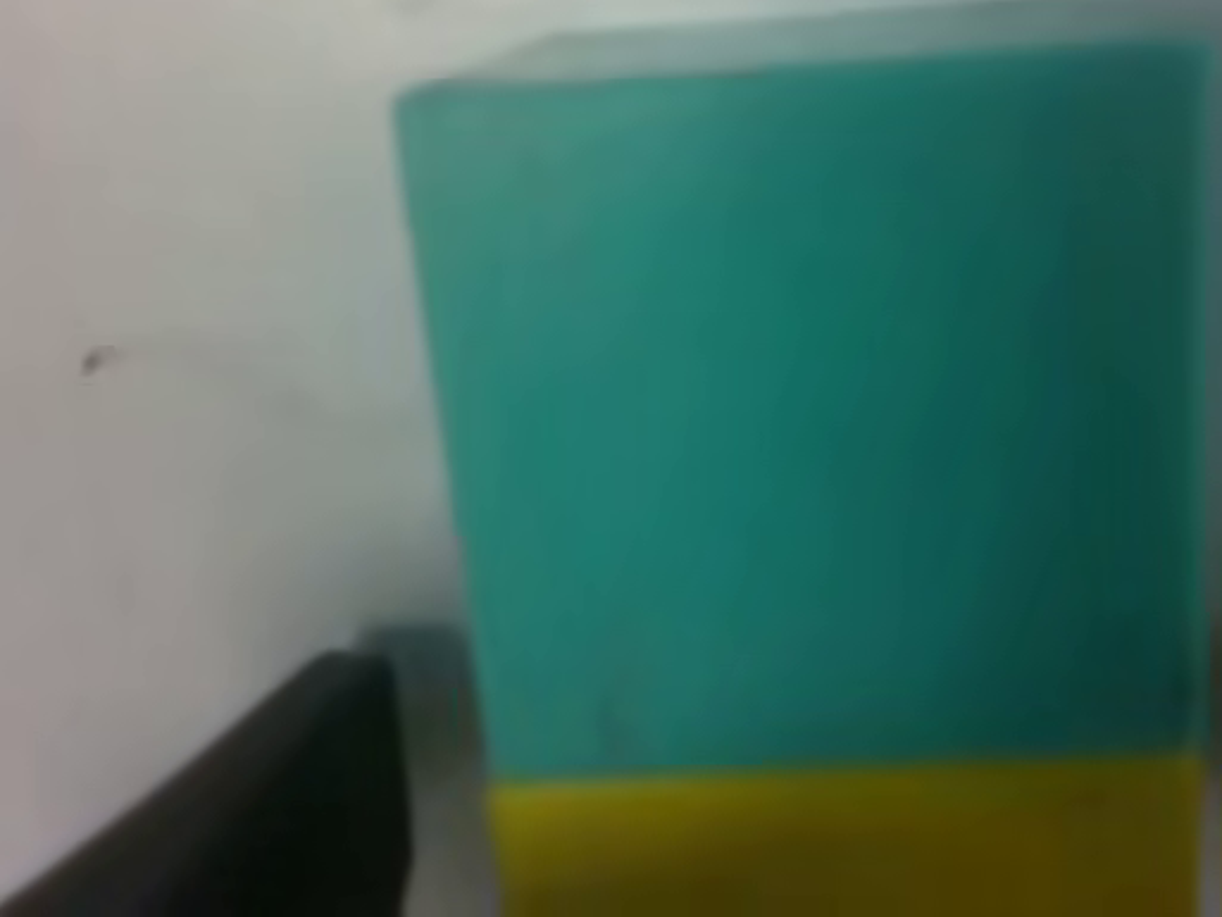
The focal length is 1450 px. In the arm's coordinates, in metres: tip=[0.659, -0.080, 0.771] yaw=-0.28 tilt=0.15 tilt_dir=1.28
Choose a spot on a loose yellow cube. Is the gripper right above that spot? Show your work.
Loose yellow cube: pixel (844, 846)
Spot straight below the gripper: (797, 708)
Offset right in the picture ≈ 0.001 m
Offset up in the picture ≈ 0.002 m
Picture right, in the arm's axes = (cos(yaw), sin(yaw)) = (cos(-0.28), sin(-0.28)) = (0.961, -0.276)
Picture up, in the arm's axes = (-sin(yaw), cos(yaw)) = (0.276, 0.961)
Move = offset right × picture right + offset up × picture up = 0.001 × (0.961, -0.276) + 0.002 × (0.276, 0.961) = (0.002, 0.002) m
New position = tip + move = (0.659, -0.080) + (0.002, 0.002) = (0.661, -0.078) m
Length of the move = √(0.002² + 0.002²) = 0.003 m
Lined up (within 0.02 m)? 0.003 < 0.02, so yes
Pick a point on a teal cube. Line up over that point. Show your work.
Teal cube: pixel (825, 406)
Spot straight below the gripper: (797, 708)
Offset right in the picture ≈ 0.000 m
Offset up in the picture ≈ 0.033 m
Picture right, in the arm's axes = (cos(yaw), sin(yaw)) = (cos(-0.28), sin(-0.28)) = (0.961, -0.276)
Picture up, in the arm's axes = (-sin(yaw), cos(yaw)) = (0.276, 0.961)
Move = offset right × picture right + offset up × picture up = 0.000 × (0.961, -0.276) + 0.033 × (0.276, 0.961) = (0.009, 0.032) m
New position = tip + move = (0.659, -0.080) + (0.009, 0.032) = (0.668, -0.048) m
Length of the move = √(0.009² + 0.032²) = 0.033 m
Lined up to begin with (within 0.02 m)? 0.033 ≥ 0.02, so no
